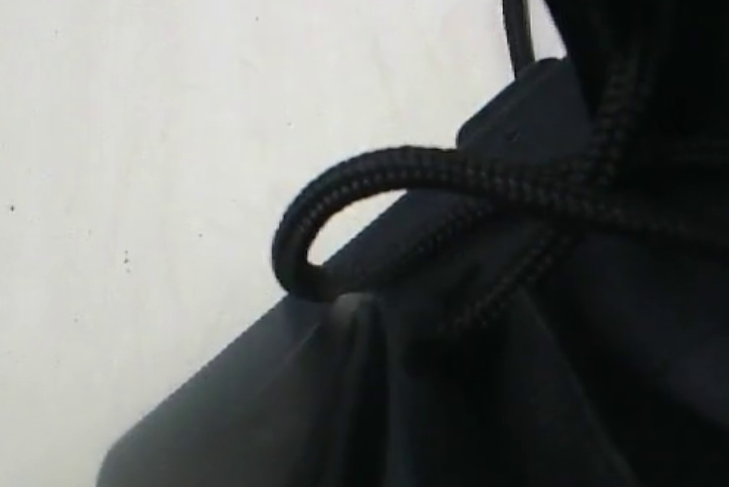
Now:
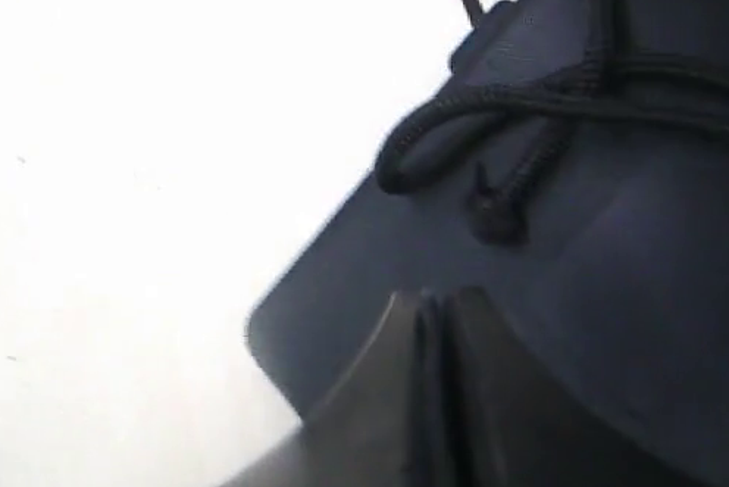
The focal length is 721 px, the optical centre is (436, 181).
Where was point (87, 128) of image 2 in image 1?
[79, 155]
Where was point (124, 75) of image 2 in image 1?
[130, 101]
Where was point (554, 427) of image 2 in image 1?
on the gripper
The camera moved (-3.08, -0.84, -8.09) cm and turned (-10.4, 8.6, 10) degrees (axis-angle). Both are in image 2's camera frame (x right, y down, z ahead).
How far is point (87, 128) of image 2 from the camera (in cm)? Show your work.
Same point in image 1: (79, 155)
Lens distortion: small
Corrected for the turn = (79, 155) rotated by (10.4, -8.6, -10) degrees = (-86, 94)
Disparity in x = -86 - 87 = -173 px
Pixels from centre = -86 - 436 = -522 px
Depth = (focal length · move right - pixels from centre · move ahead) / disparity = (721 · (-3.08) - (-522) · (-8.09)) / (-173) = (-2220.68 - 4222.98) / (-173) = -6443.66 / (-173) = 37.2 cm
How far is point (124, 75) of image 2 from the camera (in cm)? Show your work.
Same point in image 1: (130, 101)
Lens distortion: small
Corrected for the turn = (130, 101) rotated by (10.4, -8.6, -10) degrees = (-43, 24)
Disparity in x = -43 - 124 = -167 px
Pixels from centre = -43 - 436 = -479 px
Depth = (focal length · move right - pixels from centre · move ahead) / disparity = (721 · (-3.08) - (-479) · (-8.09)) / (-167) = (-2220.68 - 3875.11) / (-167) = -6095.79 / (-167) = 36.5 cm
